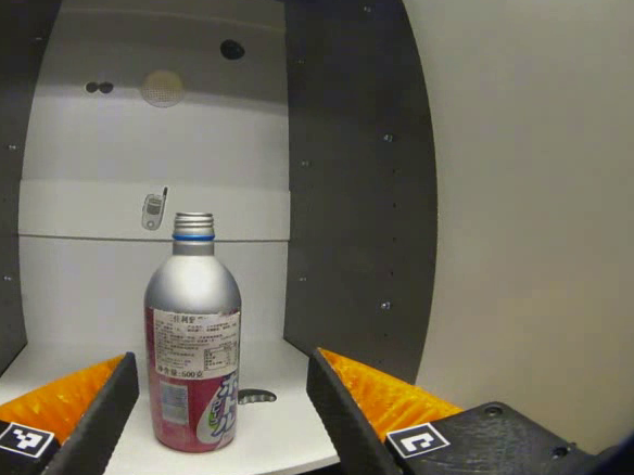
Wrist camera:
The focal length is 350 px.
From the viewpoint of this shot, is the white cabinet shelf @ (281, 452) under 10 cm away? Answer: nope
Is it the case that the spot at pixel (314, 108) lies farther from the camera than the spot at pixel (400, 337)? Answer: yep
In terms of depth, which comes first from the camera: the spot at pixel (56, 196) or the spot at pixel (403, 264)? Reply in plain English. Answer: Checking the spot at pixel (56, 196) against the spot at pixel (403, 264), the one with less depth is the spot at pixel (403, 264).
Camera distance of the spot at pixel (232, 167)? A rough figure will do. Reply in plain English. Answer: The camera sees the spot at pixel (232, 167) at a depth of 41 cm.
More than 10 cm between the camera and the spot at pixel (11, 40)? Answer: yep
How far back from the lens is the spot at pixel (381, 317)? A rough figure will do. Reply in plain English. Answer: From the viewpoint of this photo, the spot at pixel (381, 317) is 28 cm away.
